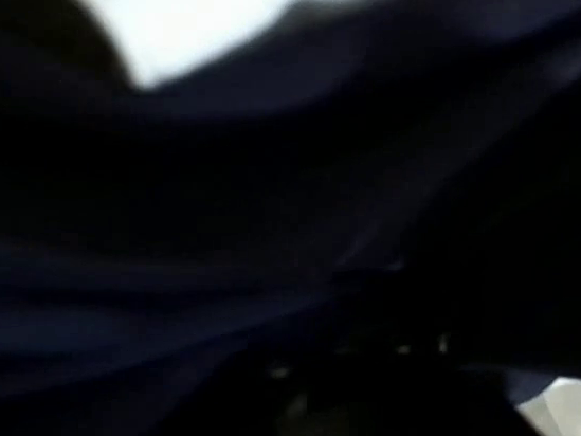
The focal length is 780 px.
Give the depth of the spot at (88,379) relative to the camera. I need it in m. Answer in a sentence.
That's 0.105 m.
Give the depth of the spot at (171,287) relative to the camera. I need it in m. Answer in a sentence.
That's 0.103 m.
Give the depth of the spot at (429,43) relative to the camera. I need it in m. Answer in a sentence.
That's 0.108 m.
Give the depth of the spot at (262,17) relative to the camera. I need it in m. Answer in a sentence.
That's 0.102 m.
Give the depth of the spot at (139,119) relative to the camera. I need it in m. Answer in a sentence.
That's 0.098 m.
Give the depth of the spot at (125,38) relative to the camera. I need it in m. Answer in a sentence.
That's 0.094 m.
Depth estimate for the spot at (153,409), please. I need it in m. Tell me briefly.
0.109 m, roughly.
